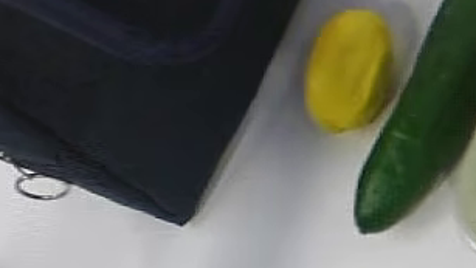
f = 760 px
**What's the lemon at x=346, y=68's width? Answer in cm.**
approx. 4.9cm

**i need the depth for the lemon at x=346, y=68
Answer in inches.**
approx. 15.7in

